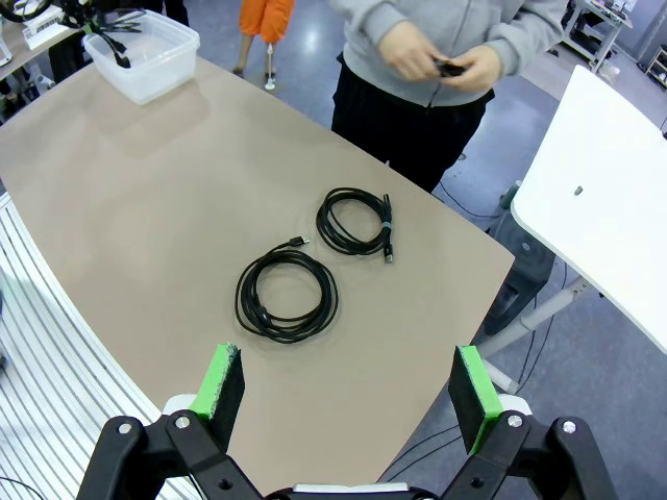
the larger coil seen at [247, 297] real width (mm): 157
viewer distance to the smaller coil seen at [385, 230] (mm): 634
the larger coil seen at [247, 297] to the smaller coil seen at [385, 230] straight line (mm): 254
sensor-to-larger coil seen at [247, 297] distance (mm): 549
